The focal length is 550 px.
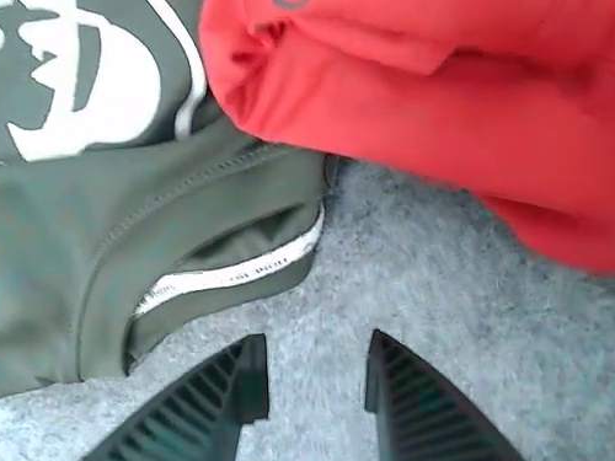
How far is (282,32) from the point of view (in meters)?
0.170

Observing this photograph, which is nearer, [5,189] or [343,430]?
[5,189]

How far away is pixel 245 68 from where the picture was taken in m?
0.169

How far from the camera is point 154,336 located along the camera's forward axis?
0.212m

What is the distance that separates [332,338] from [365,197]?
0.187 feet

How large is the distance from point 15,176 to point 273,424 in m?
0.133

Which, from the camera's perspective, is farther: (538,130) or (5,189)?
(5,189)

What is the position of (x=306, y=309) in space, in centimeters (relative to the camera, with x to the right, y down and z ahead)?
(0.0, 3.1, 21.9)

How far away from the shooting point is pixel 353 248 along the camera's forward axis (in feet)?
0.709

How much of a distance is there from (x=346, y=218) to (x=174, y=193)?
67mm

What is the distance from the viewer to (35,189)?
7.29 inches

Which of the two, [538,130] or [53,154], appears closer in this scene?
[538,130]

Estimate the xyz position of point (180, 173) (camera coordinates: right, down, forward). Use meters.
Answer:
(-0.042, -0.019, 0.184)

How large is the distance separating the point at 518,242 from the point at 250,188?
102 millimetres

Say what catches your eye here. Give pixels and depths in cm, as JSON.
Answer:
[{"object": "olive shirt", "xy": [57, 205], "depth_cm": 18.7}]

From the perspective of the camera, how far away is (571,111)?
16.6 centimetres

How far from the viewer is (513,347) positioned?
0.689ft

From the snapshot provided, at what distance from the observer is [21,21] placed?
0.608 feet
